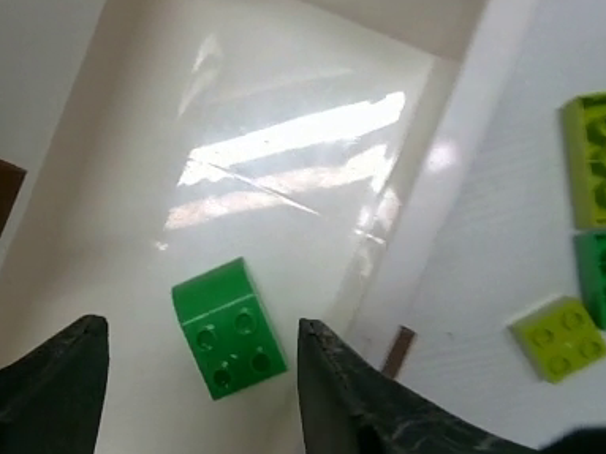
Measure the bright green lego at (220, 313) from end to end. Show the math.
True size ≈ 4.7 cm
Edges: (204, 274), (252, 385)
Size in pixels = √((252 - 204)² + (385 - 274)²) = 121 px
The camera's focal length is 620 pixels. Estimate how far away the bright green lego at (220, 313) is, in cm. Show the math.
Depth = focal length · true size / size in pixels = 620 · 4.7 / 121 = 24.1 cm
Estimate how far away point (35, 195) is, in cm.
26.4
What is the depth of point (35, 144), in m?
0.181
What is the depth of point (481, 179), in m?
0.323
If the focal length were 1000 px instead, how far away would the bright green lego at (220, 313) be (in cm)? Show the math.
Depth = focal length · true size / size in pixels = 1000 · 4.7 / 121 = 38.8 cm
